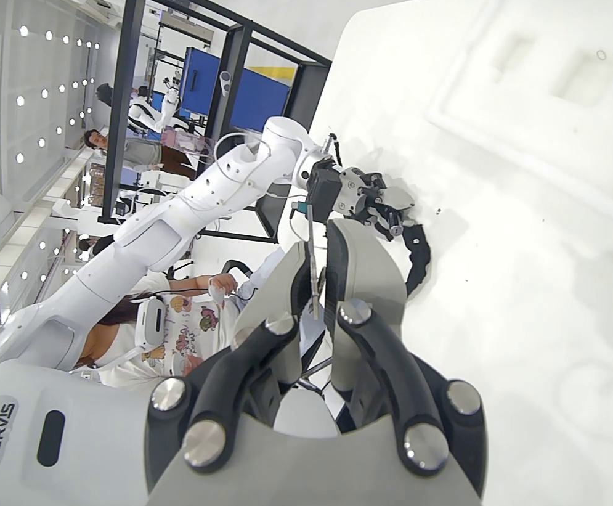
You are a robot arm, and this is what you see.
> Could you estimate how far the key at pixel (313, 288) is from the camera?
~11.6 cm.
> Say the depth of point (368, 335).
~7.9 cm.
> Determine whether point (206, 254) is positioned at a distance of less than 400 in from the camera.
Yes.
